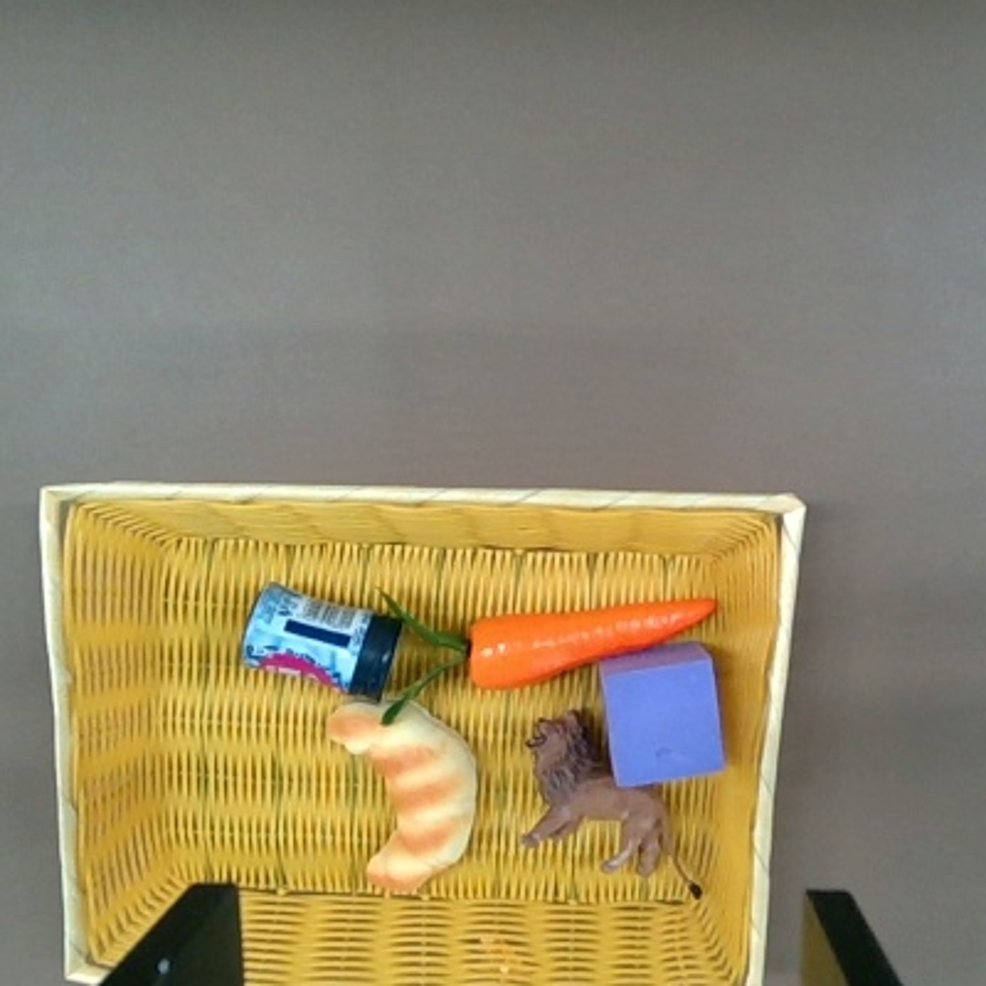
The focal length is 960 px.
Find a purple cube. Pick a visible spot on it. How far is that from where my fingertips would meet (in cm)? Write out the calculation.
Where the fingertips would meet: at (532, 910), depth ≈ 16.4 cm
Purple cube: at (661, 713), depth ≈ 50.5 cm
Forward = object depth - fingertip depth = 50.5 - 16.4 = 34.1 cm
Right of the fingertips ≈ 4.6 cm
Down from the fingertips ≈ 2.0 cm
Total distance = √(forward² + right² + down²) = √(34.1² + 4.6² + 2.0²) = 34.5 cm
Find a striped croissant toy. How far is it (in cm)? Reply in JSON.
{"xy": [420, 794], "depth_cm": 53.2}
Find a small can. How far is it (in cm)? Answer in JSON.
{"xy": [316, 639], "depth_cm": 51.0}
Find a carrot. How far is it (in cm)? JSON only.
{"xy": [578, 639], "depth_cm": 53.0}
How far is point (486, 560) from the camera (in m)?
0.55
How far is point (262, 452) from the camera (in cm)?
54.4
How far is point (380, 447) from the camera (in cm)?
54.4
